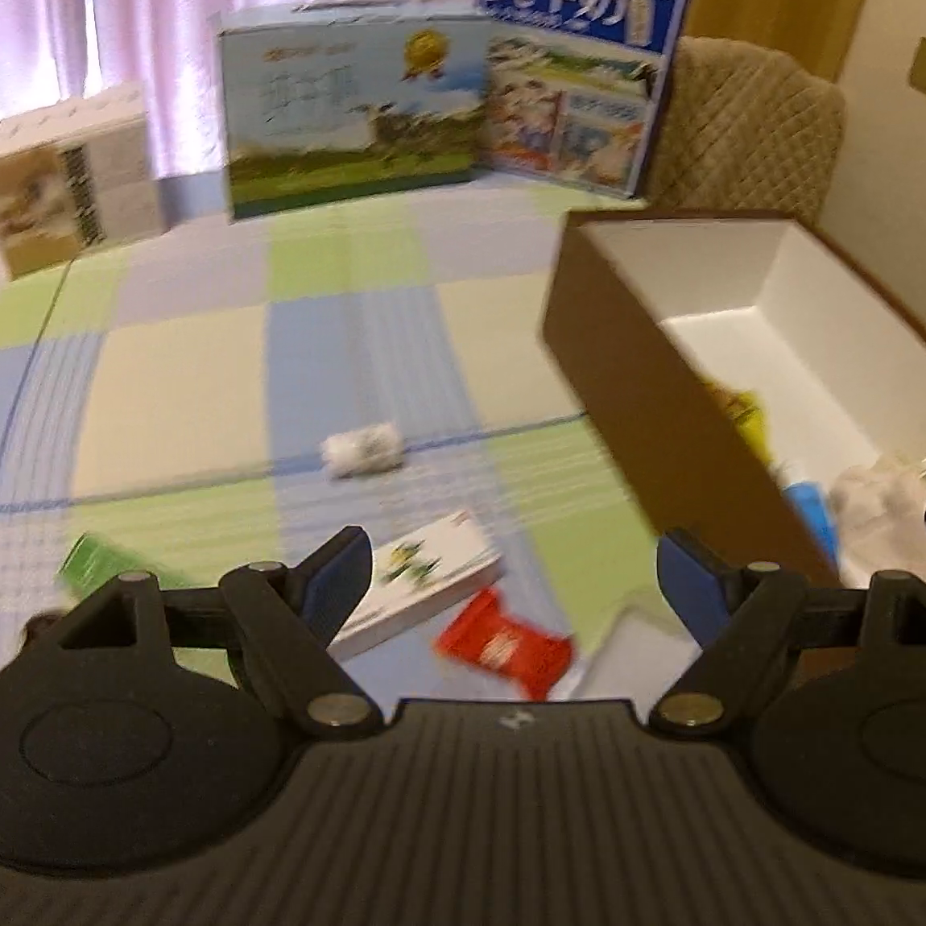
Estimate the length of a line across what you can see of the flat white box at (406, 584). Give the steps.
Physical span ≈ 4.5 cm
Endpoints: (385, 544), (425, 618)
Apparent span = √((425 − 385)² + (618 − 544)²) = 84 px
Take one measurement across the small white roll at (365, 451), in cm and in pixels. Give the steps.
Physical span ≈ 5.2 cm
Endpoints: (323, 462), (404, 441)
Apparent span = √((404 − 323)² + (462 − 441)²) = 84 px
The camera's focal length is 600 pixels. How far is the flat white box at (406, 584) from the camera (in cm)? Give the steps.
Depth = focal length × physical span ÷ apparent span = 600 × 4.5 ÷ 84 = 32.1 cm
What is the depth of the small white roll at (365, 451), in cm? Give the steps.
Depth = focal length × physical span ÷ apparent span = 600 × 5.2 ÷ 84 = 37.1 cm
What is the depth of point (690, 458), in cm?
31.9
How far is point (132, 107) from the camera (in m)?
0.434
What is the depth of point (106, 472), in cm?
33.0
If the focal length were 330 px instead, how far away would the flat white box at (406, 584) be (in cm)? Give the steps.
Depth = focal length × physical span ÷ apparent span = 330 × 4.5 ÷ 84 = 17.7 cm
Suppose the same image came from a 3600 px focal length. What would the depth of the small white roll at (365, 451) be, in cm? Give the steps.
Depth = focal length × physical span ÷ apparent span = 3600 × 5.2 ÷ 84 = 222.9 cm
